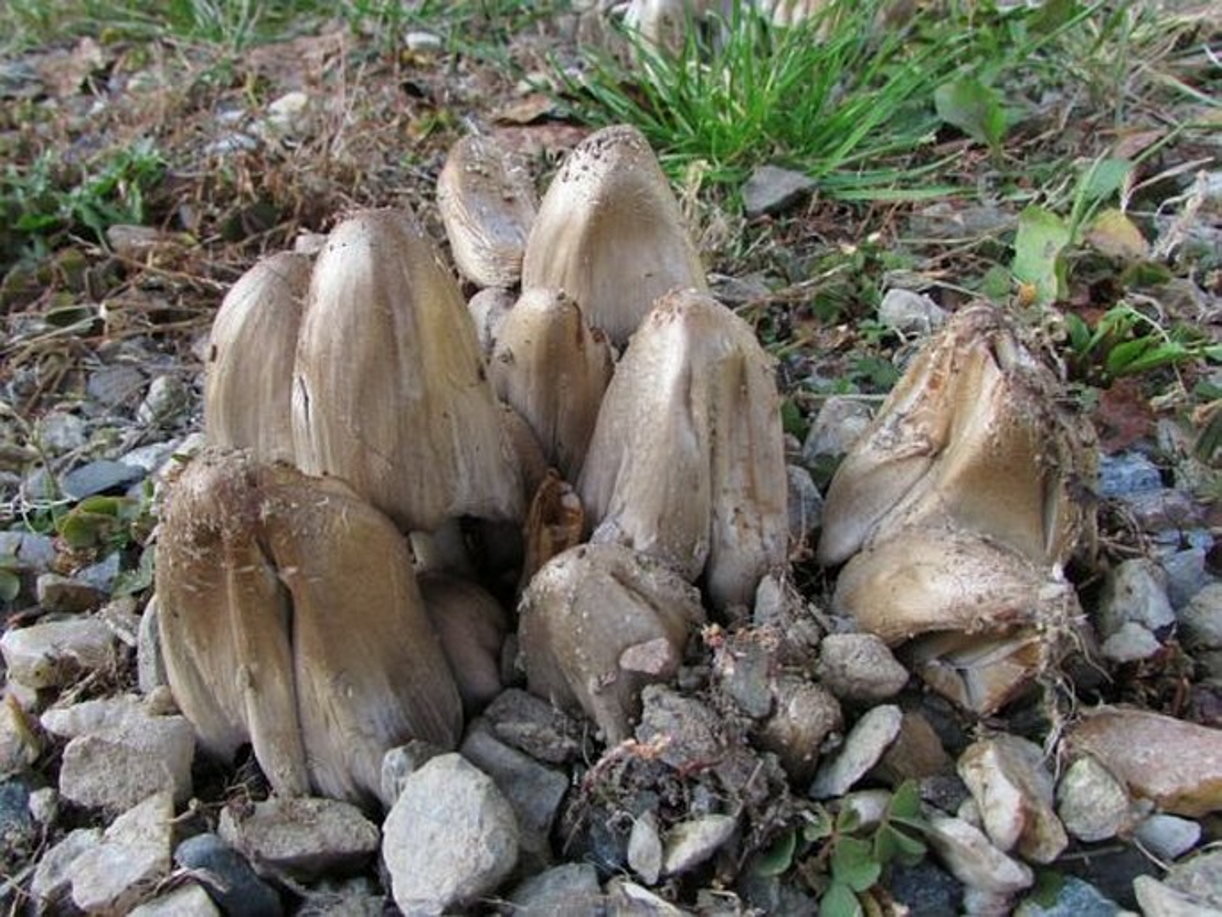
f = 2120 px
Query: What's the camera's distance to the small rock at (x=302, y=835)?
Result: 35 centimetres.
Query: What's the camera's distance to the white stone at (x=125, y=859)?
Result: 36 centimetres.
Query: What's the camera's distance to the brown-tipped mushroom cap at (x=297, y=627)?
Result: 35 centimetres.
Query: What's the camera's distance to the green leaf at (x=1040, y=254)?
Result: 50 centimetres.
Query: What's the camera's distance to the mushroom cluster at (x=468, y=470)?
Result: 37 centimetres.
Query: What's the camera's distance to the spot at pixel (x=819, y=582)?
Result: 40 centimetres.
